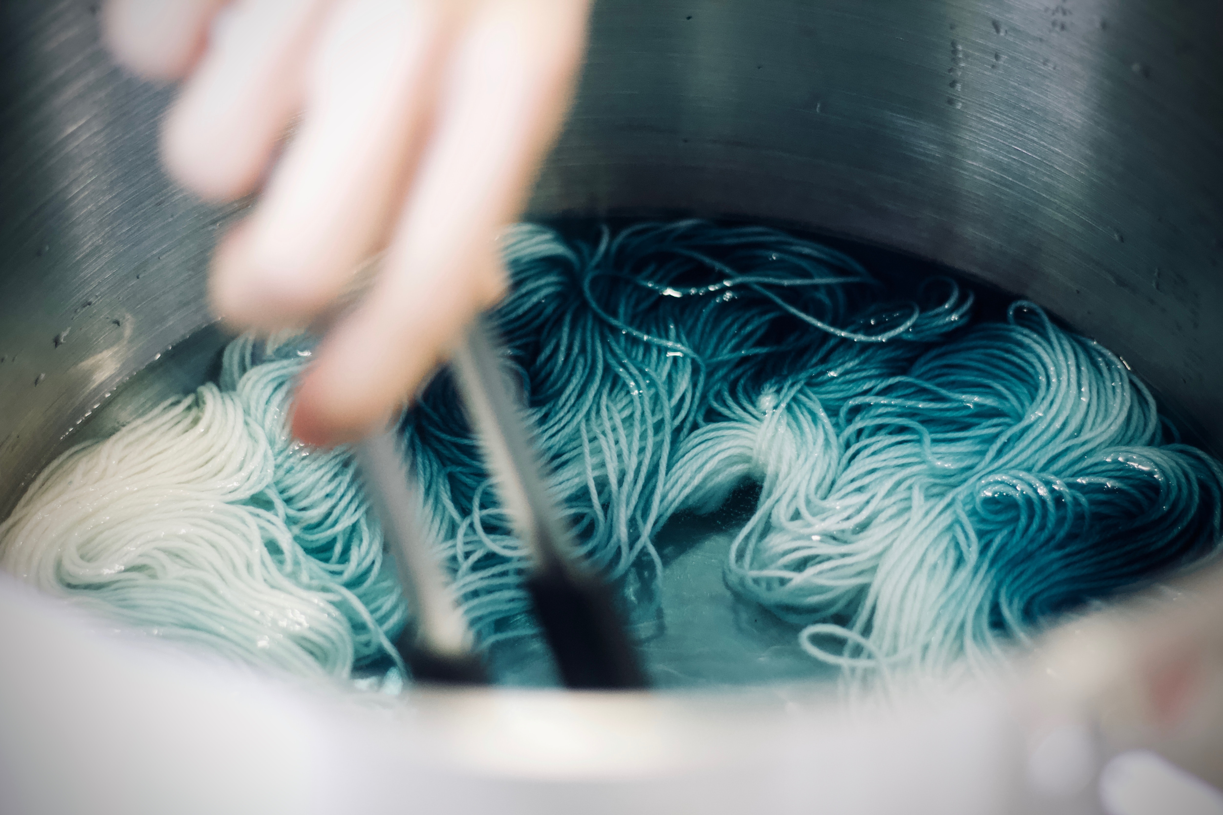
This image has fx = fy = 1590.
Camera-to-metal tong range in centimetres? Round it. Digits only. 59
